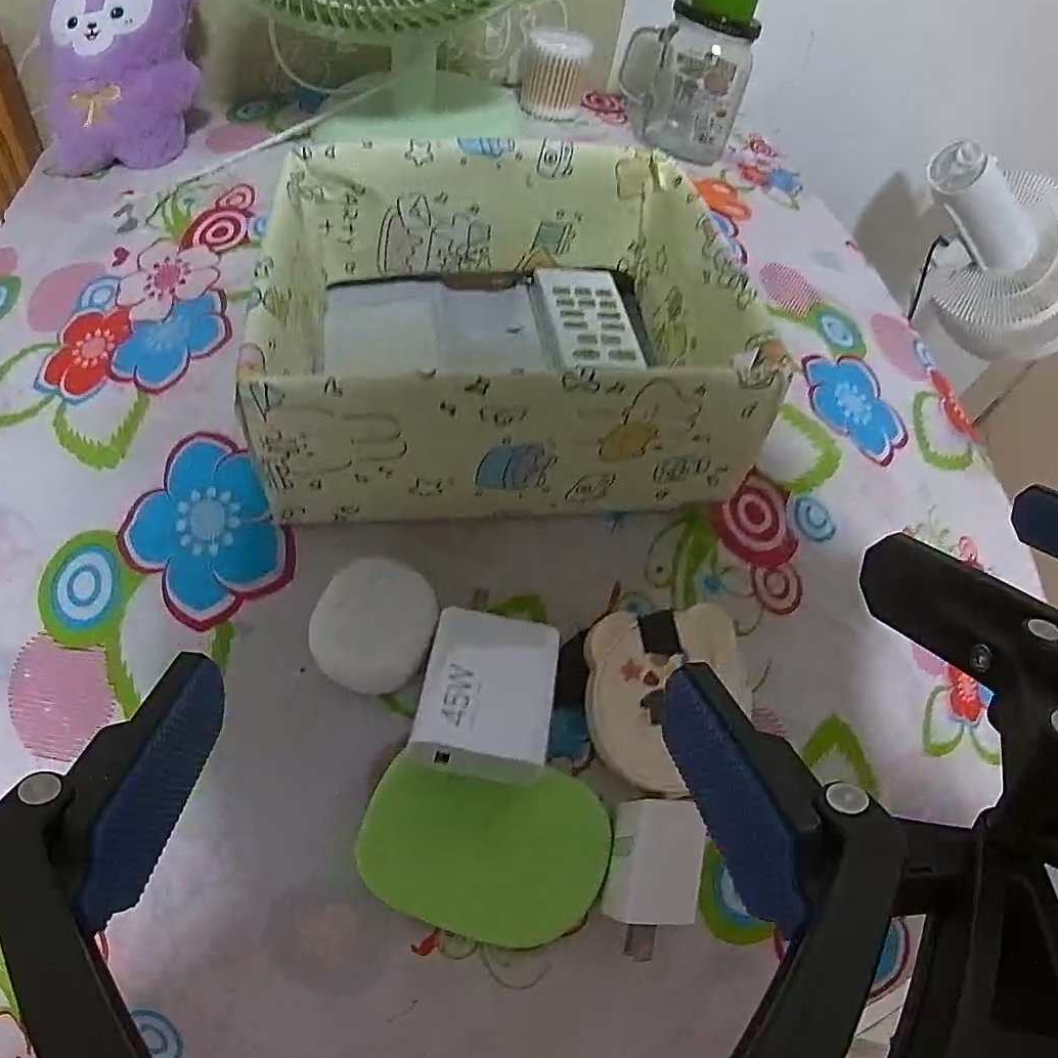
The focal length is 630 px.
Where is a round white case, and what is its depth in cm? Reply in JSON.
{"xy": [373, 622], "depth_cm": 23.5}
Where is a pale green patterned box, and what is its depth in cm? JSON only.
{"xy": [515, 450], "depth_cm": 22.2}
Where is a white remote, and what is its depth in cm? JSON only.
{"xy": [589, 317], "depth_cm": 30.2}
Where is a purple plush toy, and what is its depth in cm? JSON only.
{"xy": [121, 51], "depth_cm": 33.6}
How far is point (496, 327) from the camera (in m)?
0.325
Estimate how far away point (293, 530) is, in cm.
26.9
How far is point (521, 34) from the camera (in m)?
0.463
